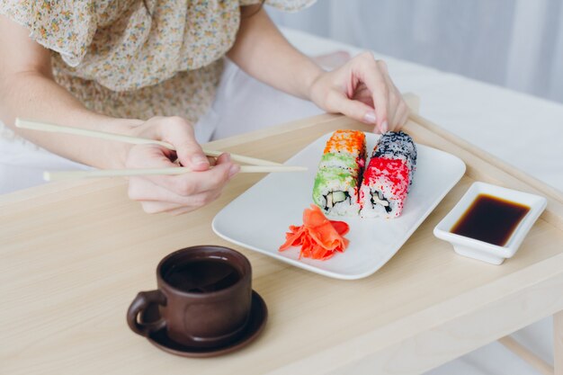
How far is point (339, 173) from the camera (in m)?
0.952
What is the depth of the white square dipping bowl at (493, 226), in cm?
85.9
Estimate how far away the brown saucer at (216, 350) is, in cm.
69.9
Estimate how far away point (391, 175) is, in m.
0.932
